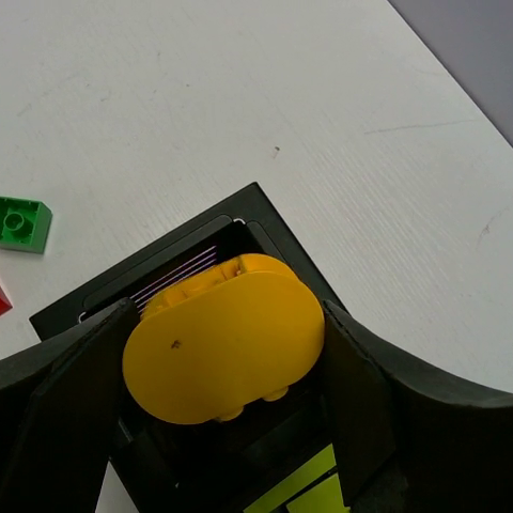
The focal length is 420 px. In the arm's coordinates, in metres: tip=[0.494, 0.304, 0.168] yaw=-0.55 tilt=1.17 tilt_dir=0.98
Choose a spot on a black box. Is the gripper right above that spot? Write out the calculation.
Black box: pixel (148, 262)
Going straight down, the gripper lands at: (225, 309)
Offset right in the image ≈ -0.031 m
Offset up in the image ≈ 0.021 m
Image right, in the arm's axes = (cos(yaw), sin(yaw)) = (cos(-0.55), sin(-0.55)) = (0.853, -0.523)
Image up, in the arm's axes = (-sin(yaw), cos(yaw)) = (0.523, 0.853)
Move = offset right × image right + offset up × image up = -0.031 × (0.853, -0.523) + 0.021 × (0.523, 0.853) = (-0.015, 0.034) m
Goal = tip + move = (0.494, 0.304) + (-0.015, 0.034) = (0.479, 0.338) m
Distance to move = √((-0.015)² + 0.034²) = 0.037 m
Lined up (within 0.02 m)? 0.037 ≥ 0.02, so no
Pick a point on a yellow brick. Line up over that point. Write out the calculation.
Yellow brick: pixel (222, 346)
Going straight down, the gripper lands at: (225, 309)
Offset right in the image ≈ -0.002 m
Offset up in the image ≈ -0.015 m
Image right, in the arm's axes = (cos(yaw), sin(yaw)) = (cos(-0.55), sin(-0.55)) = (0.853, -0.523)
Image up, in the arm's axes = (-sin(yaw), cos(yaw)) = (0.523, 0.853)
Move = offset right × image right + offset up × image up = -0.002 × (0.853, -0.523) + (-0.015) × (0.523, 0.853) = (-0.010, -0.012) m
Goal = tip + move = (0.494, 0.304) + (-0.010, -0.012) = (0.484, 0.292) m
Distance to move = √((-0.010)² + (-0.012)²) = 0.016 m
Lined up before the move (within 0.02 m)? 0.016 < 0.02, so yes
